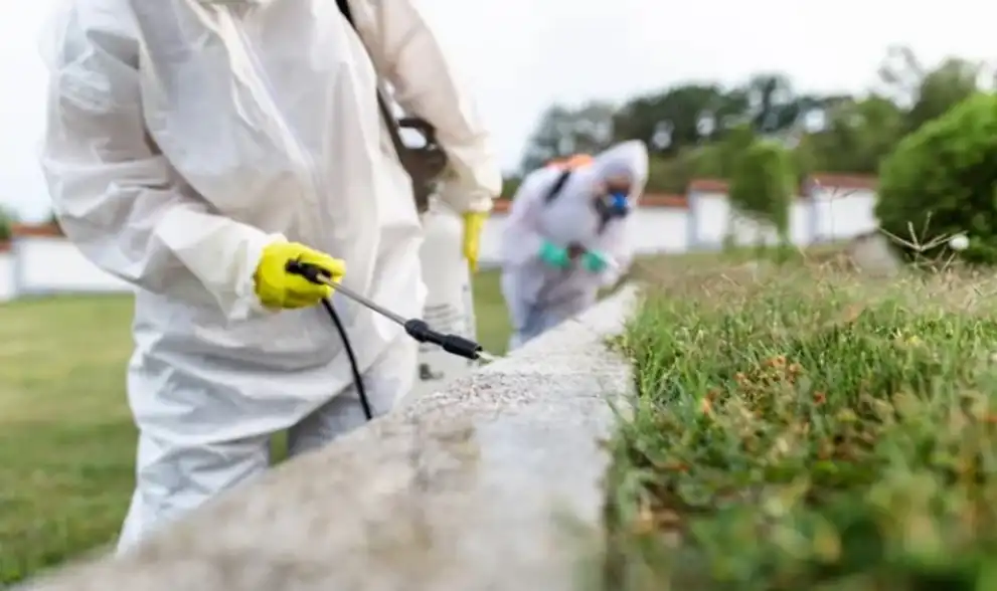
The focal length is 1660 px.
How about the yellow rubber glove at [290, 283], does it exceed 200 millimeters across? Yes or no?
No.
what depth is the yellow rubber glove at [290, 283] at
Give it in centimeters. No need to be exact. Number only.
325
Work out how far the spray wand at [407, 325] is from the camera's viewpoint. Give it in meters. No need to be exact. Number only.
3.27
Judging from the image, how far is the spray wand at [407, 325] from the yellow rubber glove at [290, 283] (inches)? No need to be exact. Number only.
10
